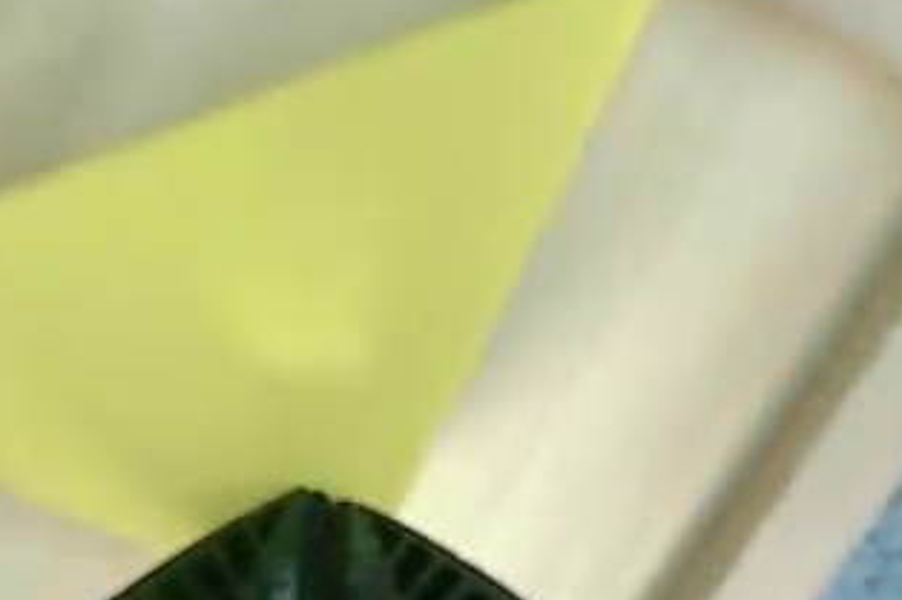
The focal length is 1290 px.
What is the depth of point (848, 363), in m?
0.122
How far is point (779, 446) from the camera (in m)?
0.127
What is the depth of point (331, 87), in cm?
11.1
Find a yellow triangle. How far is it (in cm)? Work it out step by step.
Pixel: (214, 291)
Edge pixels: (155, 134), (289, 485)
Size in the image = √((289 − 155)² + (485 − 134)²) = 376 px
Actual size ≈ 3.5 cm
Distance from the camera = focal length × actual size ÷ size in the image = 1290 × 3.5 ÷ 376 = 12.0 cm
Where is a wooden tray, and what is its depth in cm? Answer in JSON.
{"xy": [886, 320], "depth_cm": 12.0}
